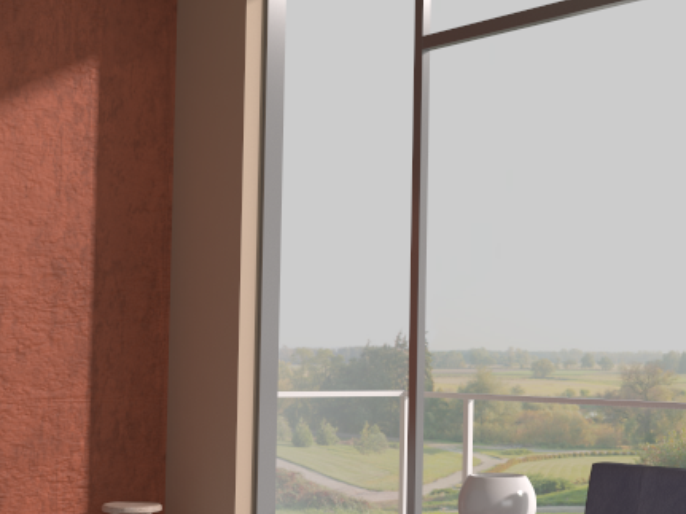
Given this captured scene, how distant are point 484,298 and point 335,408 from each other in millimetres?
2980

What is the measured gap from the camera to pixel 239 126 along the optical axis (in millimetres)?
5977

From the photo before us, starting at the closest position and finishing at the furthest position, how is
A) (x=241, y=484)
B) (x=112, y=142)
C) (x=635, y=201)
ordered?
(x=241, y=484)
(x=112, y=142)
(x=635, y=201)

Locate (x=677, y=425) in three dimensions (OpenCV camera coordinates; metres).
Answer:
(5.39, 2.73, 22.35)

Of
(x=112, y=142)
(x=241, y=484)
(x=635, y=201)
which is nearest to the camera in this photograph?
(x=241, y=484)

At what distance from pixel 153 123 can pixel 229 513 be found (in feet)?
5.75

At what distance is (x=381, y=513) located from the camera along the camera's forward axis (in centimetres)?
2256

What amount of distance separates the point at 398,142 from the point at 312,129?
4.59 ft

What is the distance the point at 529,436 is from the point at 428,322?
8.06 ft

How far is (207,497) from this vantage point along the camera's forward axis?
6.02 m

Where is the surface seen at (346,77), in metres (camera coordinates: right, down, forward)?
(0.07, -2.91, 23.10)

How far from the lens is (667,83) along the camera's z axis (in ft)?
74.6

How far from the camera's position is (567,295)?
2261 centimetres

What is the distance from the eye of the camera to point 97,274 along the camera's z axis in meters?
6.18

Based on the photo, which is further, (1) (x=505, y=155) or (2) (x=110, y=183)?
(1) (x=505, y=155)

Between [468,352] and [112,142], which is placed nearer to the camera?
[112,142]

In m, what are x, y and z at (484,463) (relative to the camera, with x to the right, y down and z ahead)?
(2.27, 3.33, 22.52)

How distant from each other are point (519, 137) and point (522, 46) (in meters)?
1.49

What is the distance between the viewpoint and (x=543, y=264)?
22.7m

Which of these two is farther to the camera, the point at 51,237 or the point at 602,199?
the point at 602,199

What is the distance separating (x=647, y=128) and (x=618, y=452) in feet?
17.4

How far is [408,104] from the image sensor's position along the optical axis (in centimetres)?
2300

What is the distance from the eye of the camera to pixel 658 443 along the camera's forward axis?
22.3m
